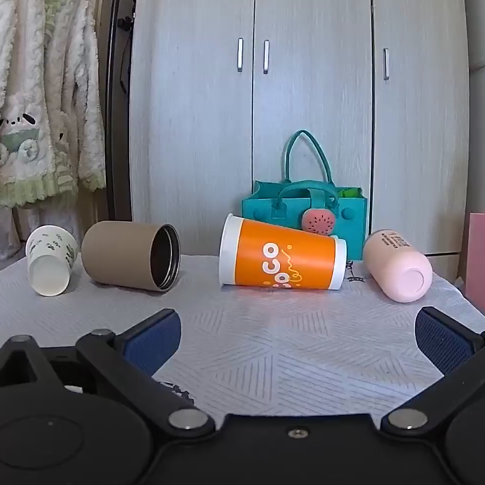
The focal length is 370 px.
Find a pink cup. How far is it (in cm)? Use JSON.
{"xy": [397, 264], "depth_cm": 37.8}
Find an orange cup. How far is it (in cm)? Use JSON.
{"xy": [282, 254], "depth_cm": 39.2}
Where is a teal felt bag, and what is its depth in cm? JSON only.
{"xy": [305, 200], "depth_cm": 85.2}
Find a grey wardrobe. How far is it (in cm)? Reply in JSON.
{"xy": [302, 55], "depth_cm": 97.6}
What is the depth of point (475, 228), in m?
0.950
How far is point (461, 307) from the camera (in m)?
0.376
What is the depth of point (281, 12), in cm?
93.8
